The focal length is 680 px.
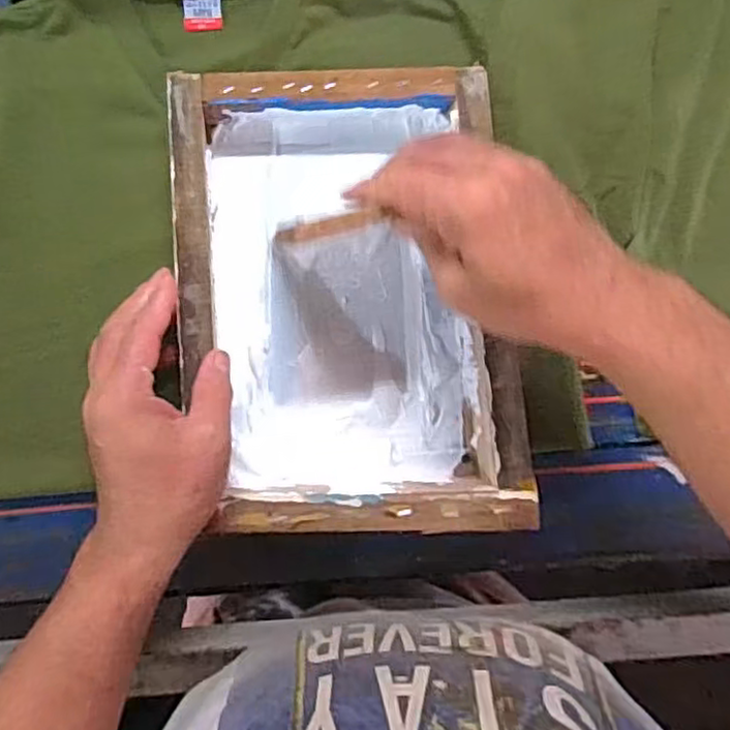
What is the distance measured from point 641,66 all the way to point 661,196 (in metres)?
0.095

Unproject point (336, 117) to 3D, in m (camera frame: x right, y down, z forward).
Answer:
(-0.021, -0.184, 0.485)

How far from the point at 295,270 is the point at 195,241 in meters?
0.081

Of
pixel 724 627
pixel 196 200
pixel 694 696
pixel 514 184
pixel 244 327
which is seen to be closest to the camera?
pixel 514 184

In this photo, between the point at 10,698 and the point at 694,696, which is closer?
the point at 10,698

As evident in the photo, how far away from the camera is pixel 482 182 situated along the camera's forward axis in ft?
1.142

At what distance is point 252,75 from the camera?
1.447 ft

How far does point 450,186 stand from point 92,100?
28.5 centimetres

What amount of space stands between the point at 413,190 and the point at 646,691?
0.476 metres

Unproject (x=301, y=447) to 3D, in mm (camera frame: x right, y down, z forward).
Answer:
(-47, 53, 493)

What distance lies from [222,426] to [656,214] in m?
0.343

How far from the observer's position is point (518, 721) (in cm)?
36.2

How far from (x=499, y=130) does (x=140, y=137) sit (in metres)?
0.266

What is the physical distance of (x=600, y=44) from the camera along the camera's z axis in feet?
1.639

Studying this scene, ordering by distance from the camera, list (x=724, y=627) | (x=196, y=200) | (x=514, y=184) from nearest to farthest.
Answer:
(x=514, y=184), (x=196, y=200), (x=724, y=627)

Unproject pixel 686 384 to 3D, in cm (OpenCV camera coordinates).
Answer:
(14.2, 0.4, 35.1)

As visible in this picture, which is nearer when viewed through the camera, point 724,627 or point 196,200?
point 196,200

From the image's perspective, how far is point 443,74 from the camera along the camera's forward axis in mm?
463

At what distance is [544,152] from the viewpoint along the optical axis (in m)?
0.496

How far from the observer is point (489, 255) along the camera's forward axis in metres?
0.353

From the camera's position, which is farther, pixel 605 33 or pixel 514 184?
pixel 605 33

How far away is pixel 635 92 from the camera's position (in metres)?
0.506

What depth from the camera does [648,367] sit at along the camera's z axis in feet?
1.165
